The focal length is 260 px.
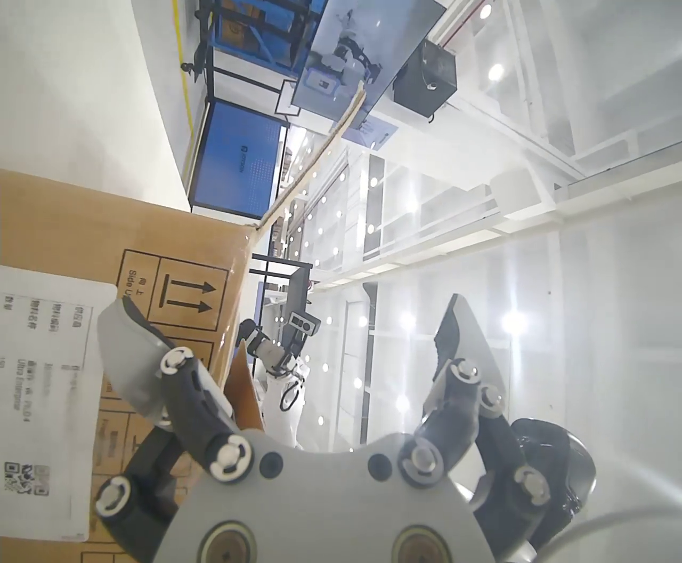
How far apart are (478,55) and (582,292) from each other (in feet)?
13.965

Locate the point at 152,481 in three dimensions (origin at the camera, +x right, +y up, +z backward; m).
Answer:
(-0.049, -0.055, -0.067)

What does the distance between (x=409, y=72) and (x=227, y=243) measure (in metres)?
3.697

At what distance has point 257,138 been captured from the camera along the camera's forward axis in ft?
10.764

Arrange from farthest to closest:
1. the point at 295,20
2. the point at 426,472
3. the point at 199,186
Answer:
1. the point at 199,186
2. the point at 295,20
3. the point at 426,472

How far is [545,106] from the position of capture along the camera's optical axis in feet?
12.136

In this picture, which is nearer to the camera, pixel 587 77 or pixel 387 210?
pixel 587 77

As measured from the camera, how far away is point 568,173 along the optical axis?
3.874m

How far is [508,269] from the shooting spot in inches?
177.22

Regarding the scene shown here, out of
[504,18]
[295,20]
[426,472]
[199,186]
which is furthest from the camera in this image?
[504,18]

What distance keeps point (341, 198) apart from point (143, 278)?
718.0 cm

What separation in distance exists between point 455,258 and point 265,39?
4767mm

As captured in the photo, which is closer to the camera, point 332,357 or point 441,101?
point 441,101

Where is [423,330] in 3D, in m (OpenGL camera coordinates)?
(2.041, -0.942, -5.332)

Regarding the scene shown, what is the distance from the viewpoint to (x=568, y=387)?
3.406 metres

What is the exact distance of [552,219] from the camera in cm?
406.0

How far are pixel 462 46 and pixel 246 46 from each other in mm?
3742

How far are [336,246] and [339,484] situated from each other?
23.257 feet

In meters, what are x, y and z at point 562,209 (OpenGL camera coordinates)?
(3.821, 1.237, -3.895)

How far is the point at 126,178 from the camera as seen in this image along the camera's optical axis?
0.292 metres

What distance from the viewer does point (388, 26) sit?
6.023ft

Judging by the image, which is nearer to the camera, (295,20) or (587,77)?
(295,20)

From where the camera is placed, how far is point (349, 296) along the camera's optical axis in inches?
275.29
